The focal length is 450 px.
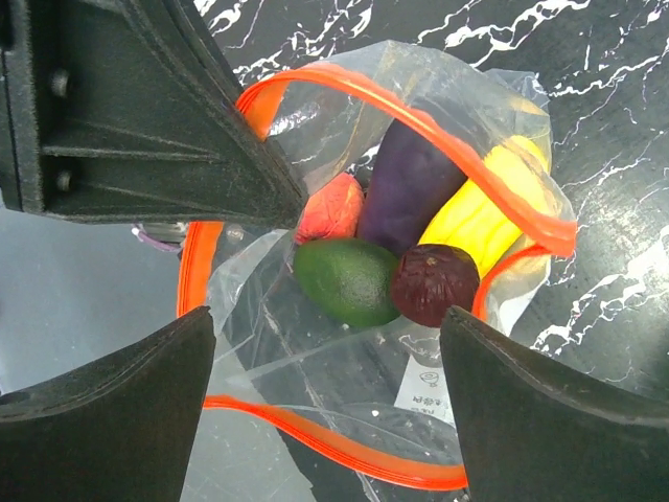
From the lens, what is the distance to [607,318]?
31.4 centimetres

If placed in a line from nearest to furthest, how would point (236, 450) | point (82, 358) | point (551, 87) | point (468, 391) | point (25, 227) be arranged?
1. point (468, 391)
2. point (551, 87)
3. point (236, 450)
4. point (82, 358)
5. point (25, 227)

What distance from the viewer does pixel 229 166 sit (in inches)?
5.48

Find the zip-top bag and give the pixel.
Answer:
[327,410]

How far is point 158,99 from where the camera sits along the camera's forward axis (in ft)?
0.400

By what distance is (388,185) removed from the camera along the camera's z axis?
31.0cm

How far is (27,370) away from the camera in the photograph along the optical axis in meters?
0.598

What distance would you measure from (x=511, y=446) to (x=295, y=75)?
0.108 meters

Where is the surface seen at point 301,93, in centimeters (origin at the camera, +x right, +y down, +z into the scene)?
(-1.0, -4.9, 14.0)

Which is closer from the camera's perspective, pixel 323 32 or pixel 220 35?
pixel 323 32

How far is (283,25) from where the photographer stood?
438 millimetres

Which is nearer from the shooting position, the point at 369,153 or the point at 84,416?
the point at 84,416

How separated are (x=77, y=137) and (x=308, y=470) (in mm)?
372

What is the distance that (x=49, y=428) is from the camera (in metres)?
0.062

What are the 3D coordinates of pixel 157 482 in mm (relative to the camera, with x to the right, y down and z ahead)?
(-39, 51, 99)

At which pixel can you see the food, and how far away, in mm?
(348,280), 302 mm

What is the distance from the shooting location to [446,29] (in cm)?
36.9

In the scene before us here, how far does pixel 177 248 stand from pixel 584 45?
1.348ft

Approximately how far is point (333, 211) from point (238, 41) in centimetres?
23.4
